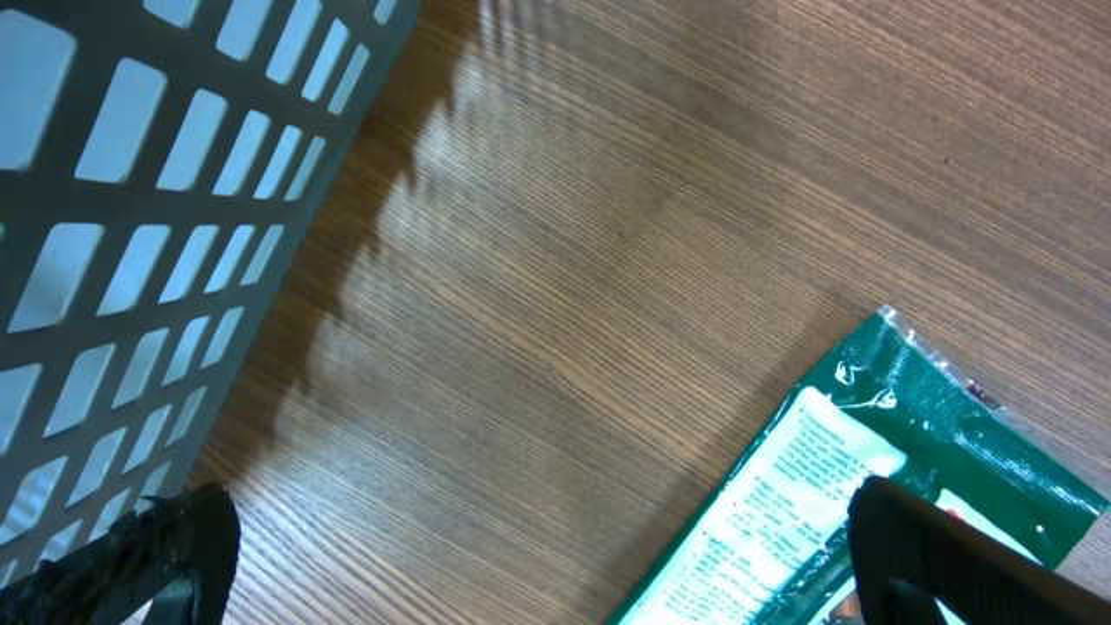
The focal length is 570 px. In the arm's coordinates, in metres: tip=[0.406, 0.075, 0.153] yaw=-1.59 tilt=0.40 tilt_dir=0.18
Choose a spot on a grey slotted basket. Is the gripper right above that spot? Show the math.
Grey slotted basket: pixel (183, 103)
Going straight down, the gripper lands at: (584, 363)
Offset right in the image ≈ -0.097 m
Offset up in the image ≈ 0.082 m
Image right, in the arm's axes = (cos(yaw), sin(yaw)) = (cos(-1.59), sin(-1.59)) = (-0.019, -1.000)
Image up, in the arm's axes = (-sin(yaw), cos(yaw)) = (1.000, -0.019)
Move = offset right × image right + offset up × image up = -0.097 × (-0.019, -1.000) + 0.082 × (1.000, -0.019) = (0.084, 0.095) m
Target = tip + move = (0.406, 0.075) + (0.084, 0.095) = (0.490, 0.170) m
Distance to move = √(0.084² + 0.095²) = 0.127 m
Lined up (within 0.02 m)? 0.127 ≥ 0.02, so no
